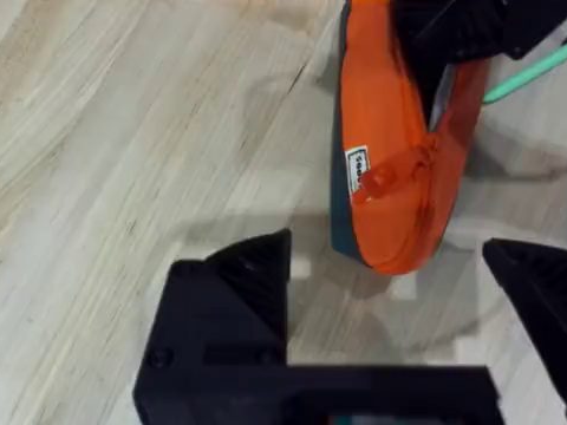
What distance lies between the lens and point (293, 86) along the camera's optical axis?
0.35m

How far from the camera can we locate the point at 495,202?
0.33 meters

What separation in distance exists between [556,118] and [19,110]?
1.412 feet

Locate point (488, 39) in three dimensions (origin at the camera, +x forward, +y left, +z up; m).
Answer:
(0.224, -0.107, 0.091)

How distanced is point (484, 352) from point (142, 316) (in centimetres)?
25.4

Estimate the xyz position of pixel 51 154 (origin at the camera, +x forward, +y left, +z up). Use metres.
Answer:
(0.346, 0.184, 0.046)

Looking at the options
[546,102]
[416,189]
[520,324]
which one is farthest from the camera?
[546,102]

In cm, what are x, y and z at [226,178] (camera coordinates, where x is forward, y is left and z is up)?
(33.8, 4.5, 2.6)

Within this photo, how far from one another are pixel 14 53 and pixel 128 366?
27.1 centimetres

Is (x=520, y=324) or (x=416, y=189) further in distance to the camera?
(x=520, y=324)

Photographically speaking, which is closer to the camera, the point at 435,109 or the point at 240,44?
the point at 435,109

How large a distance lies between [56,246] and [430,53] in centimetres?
29.8

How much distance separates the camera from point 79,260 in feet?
1.09

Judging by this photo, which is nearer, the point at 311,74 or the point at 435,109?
the point at 435,109

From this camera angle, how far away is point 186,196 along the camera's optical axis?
33.7cm

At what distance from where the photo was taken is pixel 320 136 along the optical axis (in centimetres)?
34.1

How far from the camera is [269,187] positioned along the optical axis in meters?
0.34

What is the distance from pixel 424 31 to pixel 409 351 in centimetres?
21.6

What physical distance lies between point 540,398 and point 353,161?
0.22 m

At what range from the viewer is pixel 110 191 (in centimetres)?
33.9

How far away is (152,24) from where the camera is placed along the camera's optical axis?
1.188 feet

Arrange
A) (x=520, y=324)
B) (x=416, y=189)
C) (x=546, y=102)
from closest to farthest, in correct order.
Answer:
(x=416, y=189) < (x=520, y=324) < (x=546, y=102)

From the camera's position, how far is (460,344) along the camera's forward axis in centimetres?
31.3
